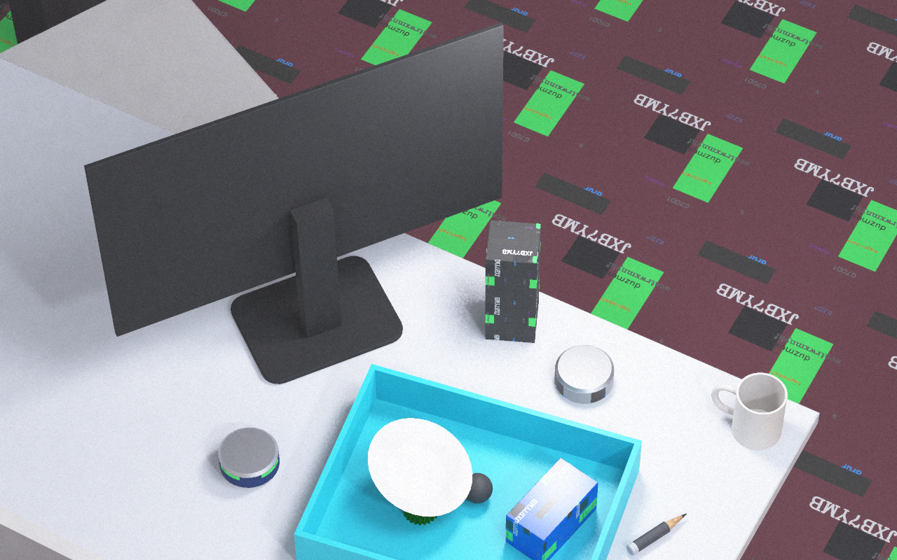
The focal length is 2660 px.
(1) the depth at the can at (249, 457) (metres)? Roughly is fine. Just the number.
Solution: 3.7
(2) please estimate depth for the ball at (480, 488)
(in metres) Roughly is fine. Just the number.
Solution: 3.7
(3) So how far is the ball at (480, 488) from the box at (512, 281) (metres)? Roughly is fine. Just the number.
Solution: 0.3
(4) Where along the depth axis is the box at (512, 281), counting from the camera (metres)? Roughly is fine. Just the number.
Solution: 3.8
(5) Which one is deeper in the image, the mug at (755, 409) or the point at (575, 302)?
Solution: point at (575, 302)
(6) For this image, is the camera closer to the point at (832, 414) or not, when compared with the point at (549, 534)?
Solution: No
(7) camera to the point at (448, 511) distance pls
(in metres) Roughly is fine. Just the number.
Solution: 3.6
